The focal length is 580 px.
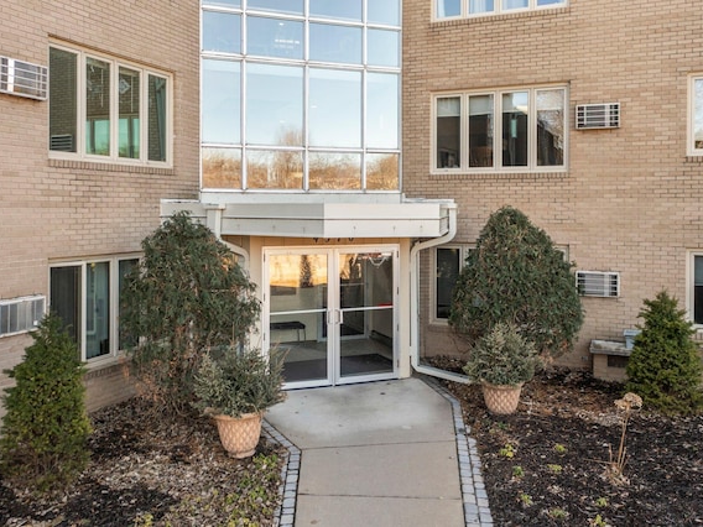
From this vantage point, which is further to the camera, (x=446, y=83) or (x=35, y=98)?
(x=446, y=83)

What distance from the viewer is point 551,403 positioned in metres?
8.67

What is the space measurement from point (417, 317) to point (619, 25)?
6117mm

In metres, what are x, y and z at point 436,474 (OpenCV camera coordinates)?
(0.91, 2.26, 6.17)

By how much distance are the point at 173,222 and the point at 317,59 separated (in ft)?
13.7

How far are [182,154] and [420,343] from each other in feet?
18.7

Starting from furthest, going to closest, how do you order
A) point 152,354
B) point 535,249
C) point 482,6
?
1. point 482,6
2. point 535,249
3. point 152,354

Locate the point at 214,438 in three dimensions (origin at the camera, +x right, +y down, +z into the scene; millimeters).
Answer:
(-1685, 2158, 7083)

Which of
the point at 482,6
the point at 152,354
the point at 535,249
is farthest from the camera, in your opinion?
the point at 482,6

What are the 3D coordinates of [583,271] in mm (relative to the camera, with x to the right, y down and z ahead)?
(4118, 143, 10229)

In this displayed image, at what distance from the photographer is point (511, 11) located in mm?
10552

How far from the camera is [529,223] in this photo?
8.82 m

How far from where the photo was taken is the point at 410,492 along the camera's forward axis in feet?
18.9

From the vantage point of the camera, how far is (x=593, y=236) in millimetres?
10175

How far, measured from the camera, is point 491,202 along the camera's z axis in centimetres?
1074

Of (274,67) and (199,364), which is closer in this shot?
(199,364)

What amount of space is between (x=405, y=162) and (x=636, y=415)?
589 centimetres

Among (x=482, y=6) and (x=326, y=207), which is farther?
(x=482, y=6)

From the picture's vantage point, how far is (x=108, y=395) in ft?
27.2

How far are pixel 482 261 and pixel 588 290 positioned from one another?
266 centimetres

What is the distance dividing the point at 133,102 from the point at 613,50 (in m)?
8.00

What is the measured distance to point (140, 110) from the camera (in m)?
8.71

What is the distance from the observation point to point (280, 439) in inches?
281
